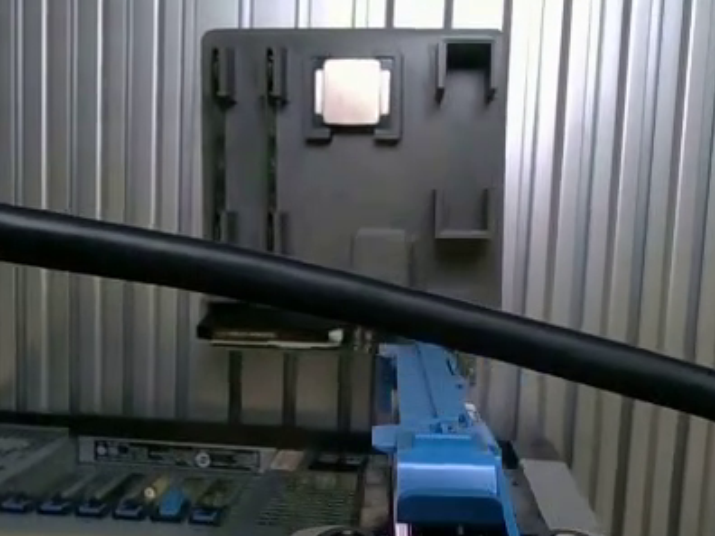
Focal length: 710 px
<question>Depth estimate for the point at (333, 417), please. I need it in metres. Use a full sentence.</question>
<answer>The z-distance from the camera to the point at (333, 417) is 0.505 metres.</answer>
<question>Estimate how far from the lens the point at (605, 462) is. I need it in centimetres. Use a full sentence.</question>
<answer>Measured from the camera, the point at (605, 462) is 49.1 centimetres away.</answer>
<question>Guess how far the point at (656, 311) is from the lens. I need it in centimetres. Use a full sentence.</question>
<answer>The distance from the camera to the point at (656, 311) is 48.4 centimetres.</answer>
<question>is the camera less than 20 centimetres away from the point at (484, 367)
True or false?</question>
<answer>false</answer>
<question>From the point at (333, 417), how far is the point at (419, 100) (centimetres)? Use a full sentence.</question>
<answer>The point at (333, 417) and the point at (419, 100) are 22.9 centimetres apart.</answer>
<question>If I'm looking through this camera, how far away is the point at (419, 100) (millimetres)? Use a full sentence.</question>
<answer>The z-distance from the camera to the point at (419, 100) is 483 millimetres.</answer>
